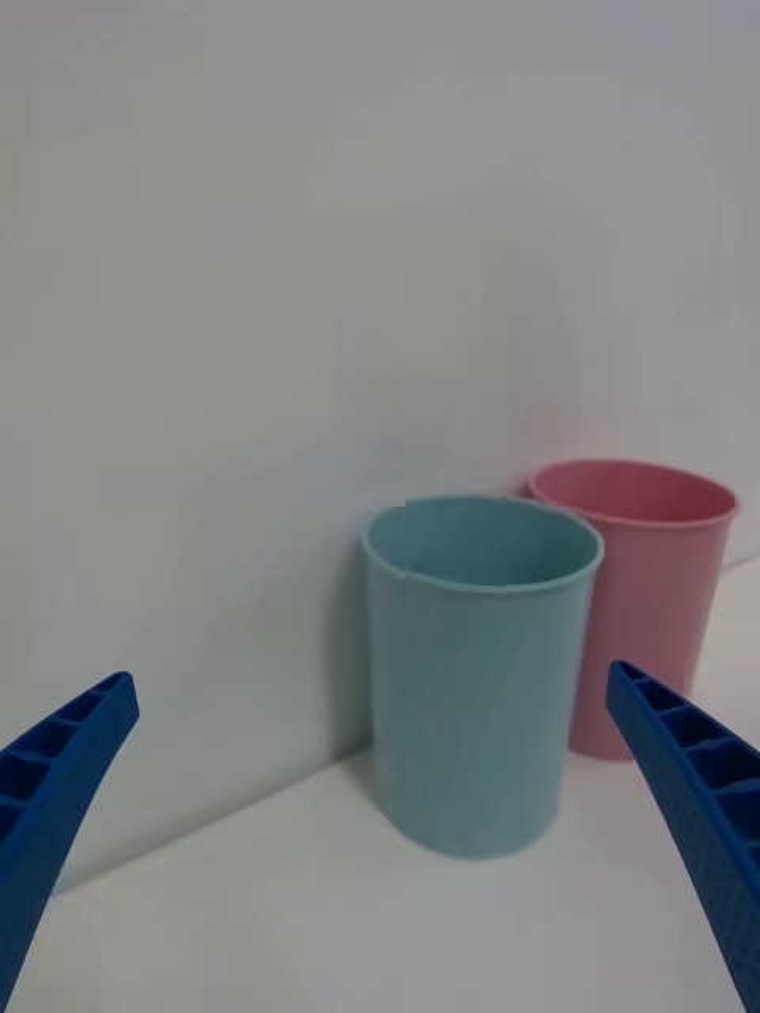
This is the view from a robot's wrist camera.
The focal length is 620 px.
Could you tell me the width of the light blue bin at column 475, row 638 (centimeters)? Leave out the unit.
14.1
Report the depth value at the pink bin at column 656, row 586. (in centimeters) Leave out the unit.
46.5
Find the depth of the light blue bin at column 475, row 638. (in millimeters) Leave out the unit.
374
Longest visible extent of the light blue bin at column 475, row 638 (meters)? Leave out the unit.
0.265
